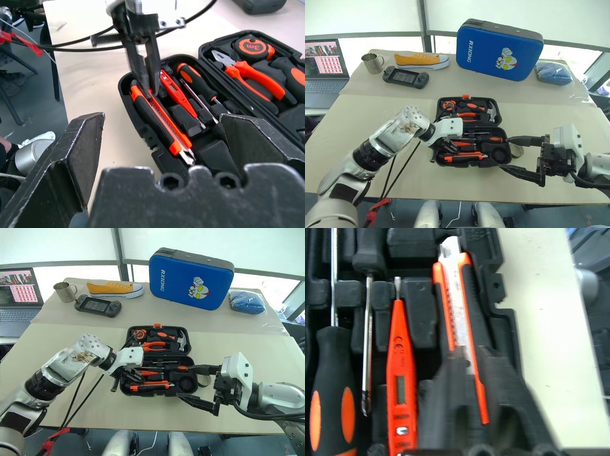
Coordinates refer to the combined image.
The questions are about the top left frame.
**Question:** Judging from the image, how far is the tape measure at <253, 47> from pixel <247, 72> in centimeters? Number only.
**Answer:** 6.4

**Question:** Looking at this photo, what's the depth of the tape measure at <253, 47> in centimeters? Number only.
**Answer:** 31.9

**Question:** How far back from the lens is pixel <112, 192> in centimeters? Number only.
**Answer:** 4.5

